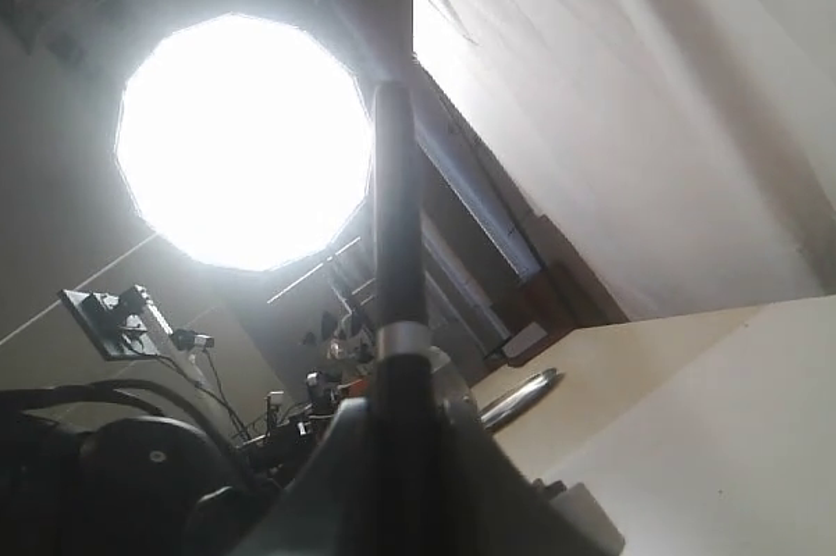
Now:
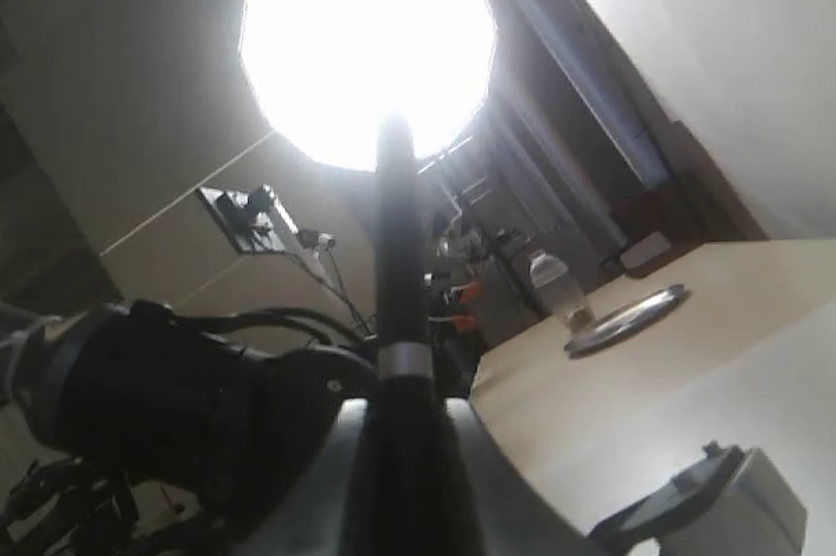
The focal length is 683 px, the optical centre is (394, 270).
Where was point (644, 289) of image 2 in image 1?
[523, 376]
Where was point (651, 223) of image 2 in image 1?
[528, 314]
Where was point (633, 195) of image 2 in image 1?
[511, 288]
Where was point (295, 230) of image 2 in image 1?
[170, 331]
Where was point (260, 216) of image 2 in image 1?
[131, 318]
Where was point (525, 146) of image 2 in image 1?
hidden
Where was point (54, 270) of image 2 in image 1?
out of view
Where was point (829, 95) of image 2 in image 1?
[664, 186]
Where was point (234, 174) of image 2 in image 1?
[109, 280]
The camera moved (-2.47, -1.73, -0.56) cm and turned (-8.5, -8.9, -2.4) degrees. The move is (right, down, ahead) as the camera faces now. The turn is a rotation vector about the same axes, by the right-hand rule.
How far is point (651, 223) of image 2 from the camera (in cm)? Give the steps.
Match in image 1: (528, 314)
Lens distortion: small
With the camera's turn undone = (528, 314) rotated by (8.5, 8.9, 2.4) degrees = (643, 220)
Parallax in x = 643 - 651 = -8 px, too small to triangulate
Depth ≈ 305.0 cm
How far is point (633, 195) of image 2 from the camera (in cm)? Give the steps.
Match in image 1: (511, 288)
Lens distortion: small
With the camera's turn undone = (511, 288) rotated by (8.5, 8.9, 2.4) degrees = (627, 192)
Parallax in x = 627 - 633 = -6 px, too small to triangulate
Depth ≈ 314.9 cm
